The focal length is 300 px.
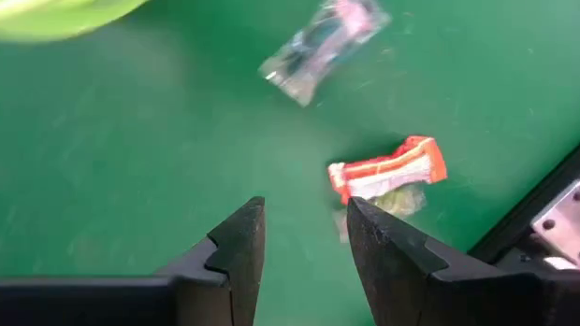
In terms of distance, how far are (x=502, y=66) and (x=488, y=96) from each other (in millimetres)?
21

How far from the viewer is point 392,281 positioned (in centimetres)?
7.4

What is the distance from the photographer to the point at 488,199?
25.2cm

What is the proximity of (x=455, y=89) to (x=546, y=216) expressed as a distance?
0.432ft

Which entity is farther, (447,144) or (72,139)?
(447,144)

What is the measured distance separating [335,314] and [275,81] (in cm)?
21.6

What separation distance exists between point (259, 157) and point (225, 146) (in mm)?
25

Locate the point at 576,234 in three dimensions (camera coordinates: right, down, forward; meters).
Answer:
(0.232, 0.058, 0.247)

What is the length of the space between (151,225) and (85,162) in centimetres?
6.5

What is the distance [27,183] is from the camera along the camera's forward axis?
210 millimetres

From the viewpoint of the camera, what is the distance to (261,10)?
187 mm

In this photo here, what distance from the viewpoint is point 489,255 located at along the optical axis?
25.9 centimetres

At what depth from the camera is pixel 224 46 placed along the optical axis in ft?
0.630

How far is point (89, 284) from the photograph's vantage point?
3.5 cm

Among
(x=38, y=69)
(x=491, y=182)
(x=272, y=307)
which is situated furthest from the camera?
(x=272, y=307)

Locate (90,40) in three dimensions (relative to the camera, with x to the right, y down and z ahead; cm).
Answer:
(-12.3, -7.6, 18.3)

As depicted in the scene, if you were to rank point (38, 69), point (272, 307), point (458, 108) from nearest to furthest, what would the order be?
point (38, 69)
point (458, 108)
point (272, 307)

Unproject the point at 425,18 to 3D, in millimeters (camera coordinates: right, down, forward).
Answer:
(88, -94, 197)

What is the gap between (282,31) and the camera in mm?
192

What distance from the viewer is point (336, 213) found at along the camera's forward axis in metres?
0.242

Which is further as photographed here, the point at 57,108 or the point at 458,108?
the point at 458,108

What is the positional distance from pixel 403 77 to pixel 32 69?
0.791ft
